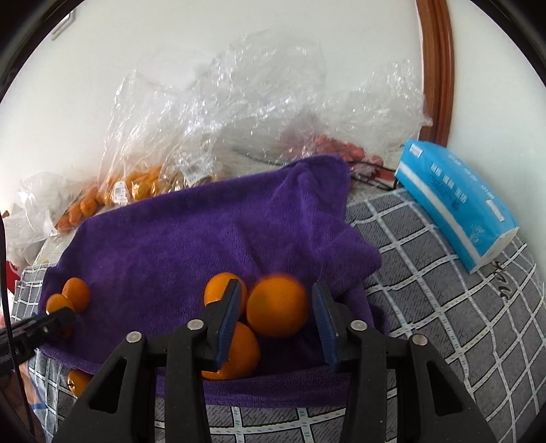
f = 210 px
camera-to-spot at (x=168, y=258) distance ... 19.4 cm
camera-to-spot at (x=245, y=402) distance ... 8.9 cm
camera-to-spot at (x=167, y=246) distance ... 20.7 cm
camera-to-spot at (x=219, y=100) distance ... 20.8 cm
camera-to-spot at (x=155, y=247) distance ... 20.7 cm
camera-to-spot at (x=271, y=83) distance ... 18.0 cm
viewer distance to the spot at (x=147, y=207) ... 22.5 cm
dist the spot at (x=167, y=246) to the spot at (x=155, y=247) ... 1.6 cm
